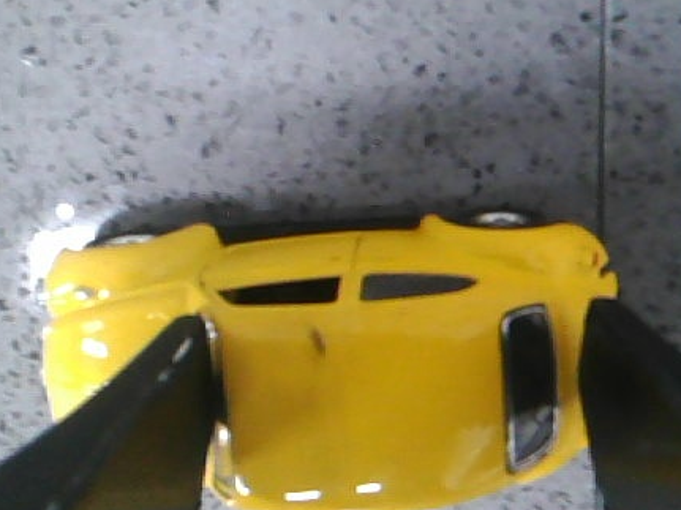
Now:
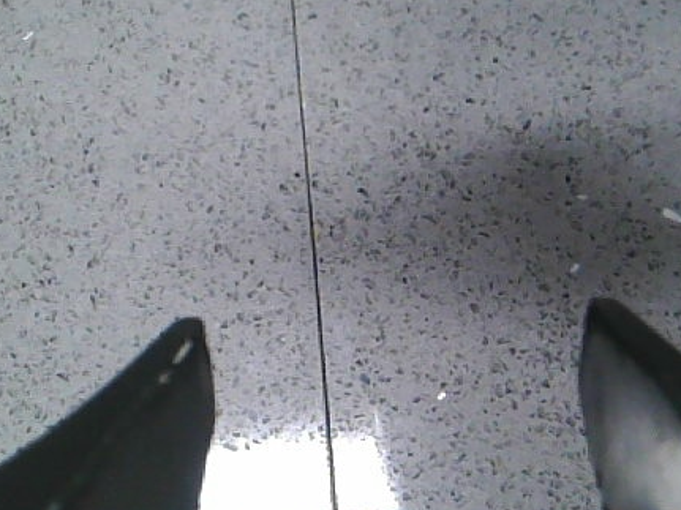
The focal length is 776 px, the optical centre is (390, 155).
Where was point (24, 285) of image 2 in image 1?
[90, 177]
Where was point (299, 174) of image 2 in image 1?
[590, 15]
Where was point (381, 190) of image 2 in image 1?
out of view
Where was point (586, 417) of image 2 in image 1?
on the gripper
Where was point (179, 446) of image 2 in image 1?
on the gripper
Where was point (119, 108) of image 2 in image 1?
out of view
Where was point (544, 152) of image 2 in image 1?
out of view
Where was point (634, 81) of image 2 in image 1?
out of view
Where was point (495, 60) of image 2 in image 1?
out of view
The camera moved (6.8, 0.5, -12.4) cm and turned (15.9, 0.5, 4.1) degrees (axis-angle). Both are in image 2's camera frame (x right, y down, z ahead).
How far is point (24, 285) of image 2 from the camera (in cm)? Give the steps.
Same point in image 1: (90, 177)
Lens distortion: small
Without the rotation = (90, 177) rotated by (-15.9, -0.5, -4.1) degrees = (77, 424)
Shift in y = 424 - 285 = 139 px
Pixels from centre = 424 - 155 = 269 px
Depth = (focal length * move down - pixels from centre * move ahead) / shift = (776 * 0.5 - 269 * (-12.4)) / 139 = (388 - (-3335.6)) / 139 = 3723.6 / 139 = 26.8 cm
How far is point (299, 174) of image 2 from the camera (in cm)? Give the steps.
Same point in image 1: (590, 15)
Lens distortion: small
Without the rotation = (590, 15) rotated by (-15.9, -0.5, -4.1) degrees = (577, 218)
Shift in x = 577 - 299 = 278 px
Pixels from centre = 577 - 390 = 187 px
Depth = (focal length * move right - pixels from centre * move ahead) / shift = (776 * 6.8 - 187 * (-12.4)) / 278 = (5276.8 - (-2318.8)) / 278 = 7595.6 / 278 = 27.3 cm
